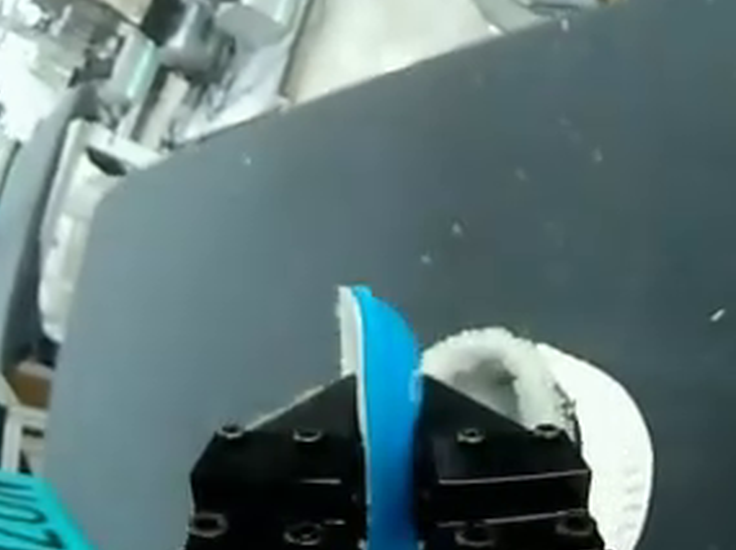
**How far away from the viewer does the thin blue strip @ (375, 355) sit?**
About 10.3 centimetres.

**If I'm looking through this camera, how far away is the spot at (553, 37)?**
About 21.2 centimetres.

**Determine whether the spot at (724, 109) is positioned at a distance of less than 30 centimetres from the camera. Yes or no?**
Yes.

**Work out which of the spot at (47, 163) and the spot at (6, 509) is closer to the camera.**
The spot at (6, 509).

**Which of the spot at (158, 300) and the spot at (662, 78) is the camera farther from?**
The spot at (158, 300).

